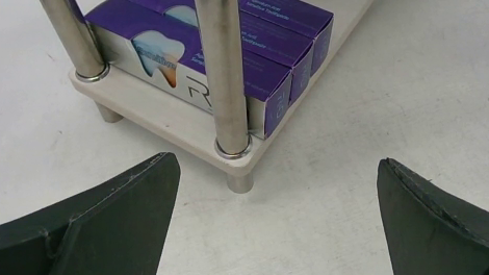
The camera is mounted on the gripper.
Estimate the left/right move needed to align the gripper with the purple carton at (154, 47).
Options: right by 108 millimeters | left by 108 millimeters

left by 108 millimeters

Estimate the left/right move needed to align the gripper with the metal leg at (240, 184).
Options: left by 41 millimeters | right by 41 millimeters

left by 41 millimeters

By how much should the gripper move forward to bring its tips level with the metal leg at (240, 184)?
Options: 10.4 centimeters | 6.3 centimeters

10.4 centimeters

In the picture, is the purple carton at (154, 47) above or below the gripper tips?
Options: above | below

above

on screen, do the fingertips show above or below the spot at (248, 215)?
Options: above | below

above

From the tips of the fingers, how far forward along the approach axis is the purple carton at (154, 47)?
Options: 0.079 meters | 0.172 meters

0.172 meters

